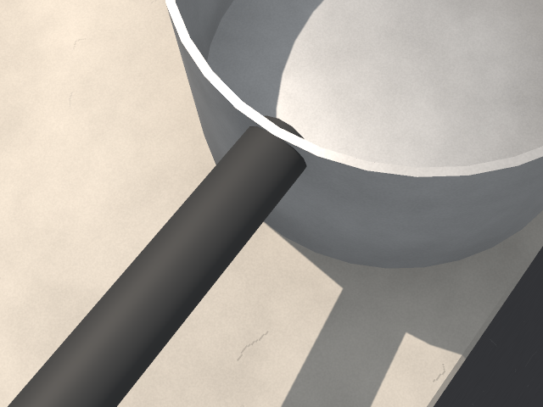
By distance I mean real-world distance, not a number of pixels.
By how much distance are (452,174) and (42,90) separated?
7.86 inches

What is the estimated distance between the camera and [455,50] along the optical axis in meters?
0.374

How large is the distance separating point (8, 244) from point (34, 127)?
5.3 centimetres

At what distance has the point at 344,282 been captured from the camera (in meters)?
0.341

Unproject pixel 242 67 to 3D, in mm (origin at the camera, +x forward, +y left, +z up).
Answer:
(374, 13, 58)

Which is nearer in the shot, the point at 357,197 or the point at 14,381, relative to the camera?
the point at 357,197

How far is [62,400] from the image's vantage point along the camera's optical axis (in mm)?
215

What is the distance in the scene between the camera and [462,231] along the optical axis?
12.04 inches

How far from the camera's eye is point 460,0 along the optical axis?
15.10 inches

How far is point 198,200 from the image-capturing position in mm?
249

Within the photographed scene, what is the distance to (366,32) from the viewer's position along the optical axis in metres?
0.379

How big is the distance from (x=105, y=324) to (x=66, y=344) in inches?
0.45

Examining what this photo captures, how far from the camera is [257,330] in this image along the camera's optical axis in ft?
1.099

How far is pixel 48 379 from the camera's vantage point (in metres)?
0.218

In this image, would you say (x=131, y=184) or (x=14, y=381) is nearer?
(x=14, y=381)

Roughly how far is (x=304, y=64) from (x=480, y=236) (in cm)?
10.9

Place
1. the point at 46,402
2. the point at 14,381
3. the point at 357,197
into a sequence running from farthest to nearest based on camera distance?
the point at 14,381
the point at 357,197
the point at 46,402

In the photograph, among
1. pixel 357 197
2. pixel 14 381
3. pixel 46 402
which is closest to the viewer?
pixel 46 402

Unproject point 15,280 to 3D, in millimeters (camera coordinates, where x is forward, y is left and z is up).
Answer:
(346, 101, -30)

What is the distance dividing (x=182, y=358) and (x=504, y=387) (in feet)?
2.414

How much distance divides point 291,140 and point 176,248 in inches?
1.93

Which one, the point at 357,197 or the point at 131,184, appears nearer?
the point at 357,197

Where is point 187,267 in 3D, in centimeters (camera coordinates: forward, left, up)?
(23.7, 2.3, -1.7)
